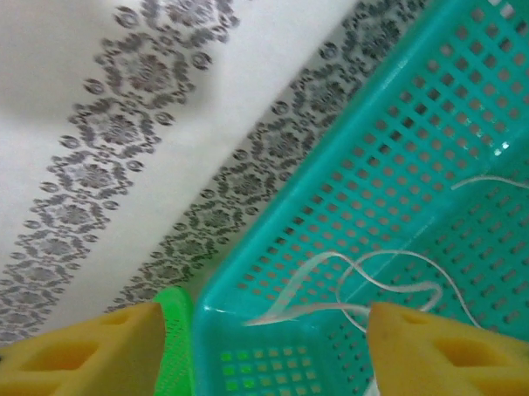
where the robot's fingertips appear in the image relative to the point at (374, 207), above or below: Below
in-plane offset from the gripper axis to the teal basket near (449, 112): 0.113 metres to the right, then 0.025 metres up
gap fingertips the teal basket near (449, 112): 0.181 metres
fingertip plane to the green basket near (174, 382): 0.211 metres
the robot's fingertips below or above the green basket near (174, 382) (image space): Above
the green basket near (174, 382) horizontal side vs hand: Left
